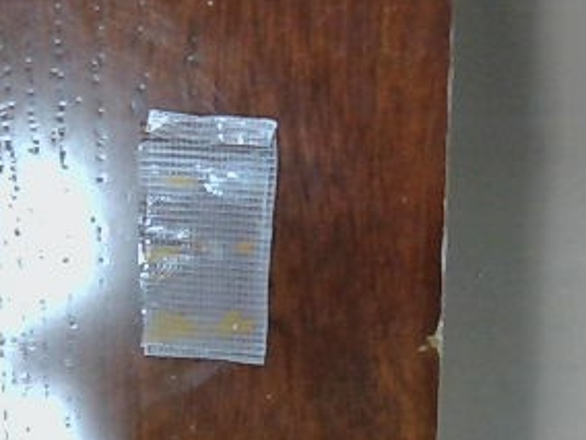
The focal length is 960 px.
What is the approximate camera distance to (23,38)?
8.86 inches

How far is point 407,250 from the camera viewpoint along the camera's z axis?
231 mm

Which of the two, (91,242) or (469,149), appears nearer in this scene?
(91,242)

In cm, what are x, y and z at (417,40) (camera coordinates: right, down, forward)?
(2.9, -4.1, 22.4)

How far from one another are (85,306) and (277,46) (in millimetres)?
78

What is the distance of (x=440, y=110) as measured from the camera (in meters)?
0.23

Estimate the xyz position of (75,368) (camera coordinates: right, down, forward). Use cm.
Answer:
(-5.4, 3.7, 23.7)

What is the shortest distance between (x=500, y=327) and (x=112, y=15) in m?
0.27

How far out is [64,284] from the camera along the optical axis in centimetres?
23.4

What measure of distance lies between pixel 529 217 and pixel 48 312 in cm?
26.1

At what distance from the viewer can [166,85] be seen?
0.742 ft

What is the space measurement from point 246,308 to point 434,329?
0.152 ft

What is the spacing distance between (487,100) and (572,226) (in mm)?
69

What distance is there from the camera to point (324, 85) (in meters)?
0.23

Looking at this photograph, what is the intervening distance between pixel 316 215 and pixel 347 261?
0.044 feet

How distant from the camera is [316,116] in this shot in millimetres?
227

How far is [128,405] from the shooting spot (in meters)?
0.24

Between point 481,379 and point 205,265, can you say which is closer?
point 205,265

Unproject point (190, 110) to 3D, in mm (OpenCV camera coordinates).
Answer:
(-24, -26, 227)

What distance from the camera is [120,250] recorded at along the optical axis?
23.2cm

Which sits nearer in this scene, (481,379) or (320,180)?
(320,180)
